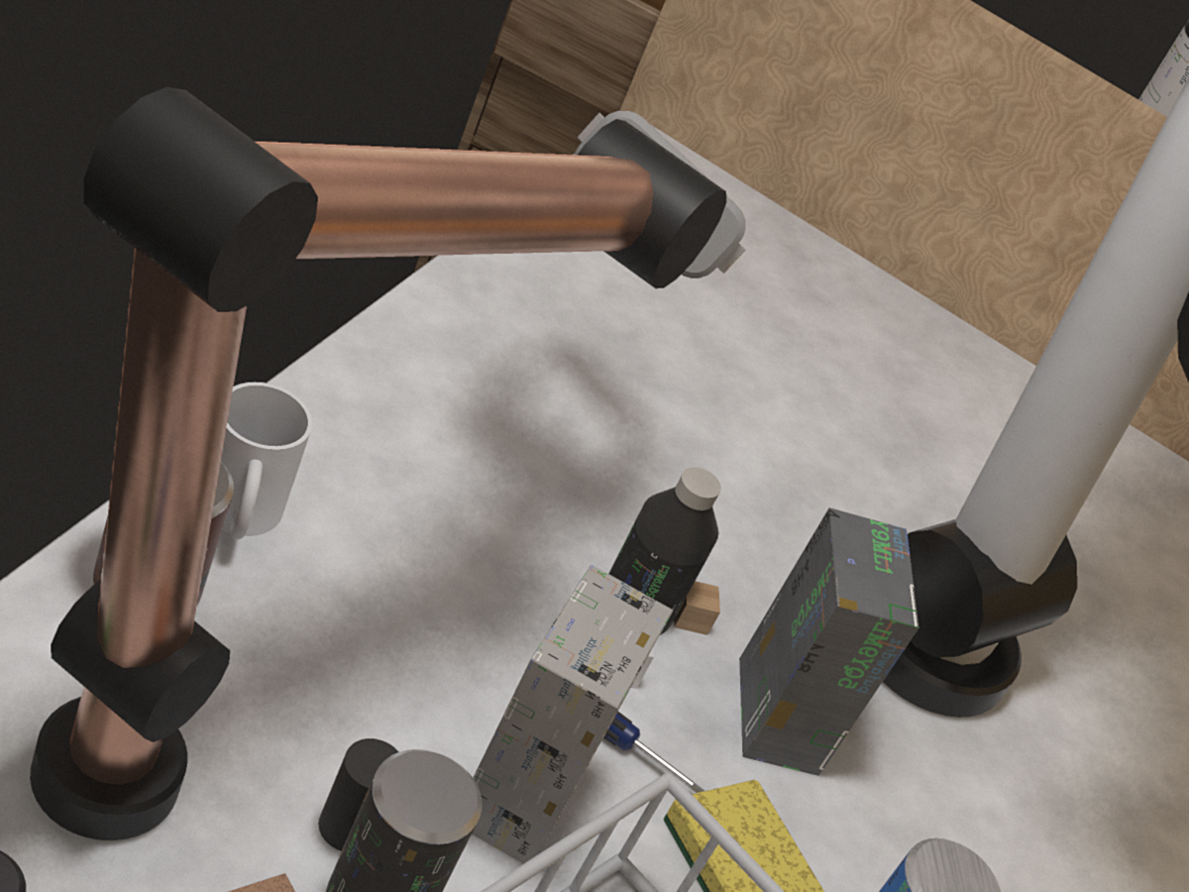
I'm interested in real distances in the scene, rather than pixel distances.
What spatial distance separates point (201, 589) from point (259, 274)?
1.635 ft

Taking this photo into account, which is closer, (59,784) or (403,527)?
(59,784)

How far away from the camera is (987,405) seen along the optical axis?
183.2 cm

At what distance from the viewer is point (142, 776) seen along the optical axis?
1.190m

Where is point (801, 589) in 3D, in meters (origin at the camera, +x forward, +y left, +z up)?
(1.389, -0.146, -0.101)

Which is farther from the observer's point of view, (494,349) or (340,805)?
(494,349)

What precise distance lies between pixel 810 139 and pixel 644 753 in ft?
2.493

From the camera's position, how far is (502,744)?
122.9 cm

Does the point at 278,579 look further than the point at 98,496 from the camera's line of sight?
No

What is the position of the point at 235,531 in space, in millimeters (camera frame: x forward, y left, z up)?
(1353, 247, -59)

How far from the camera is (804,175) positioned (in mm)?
1931

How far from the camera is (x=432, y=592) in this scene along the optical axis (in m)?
1.429

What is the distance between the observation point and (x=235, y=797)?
4.088 feet

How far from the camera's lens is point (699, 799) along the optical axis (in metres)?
1.340

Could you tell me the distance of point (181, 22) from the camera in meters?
2.967

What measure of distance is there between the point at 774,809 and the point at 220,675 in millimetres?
413

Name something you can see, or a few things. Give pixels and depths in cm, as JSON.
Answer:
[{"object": "box", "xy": [826, 641], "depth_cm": 133.1}, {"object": "mug", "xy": [263, 464], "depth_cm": 135.8}]

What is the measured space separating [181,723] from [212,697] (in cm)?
14.2
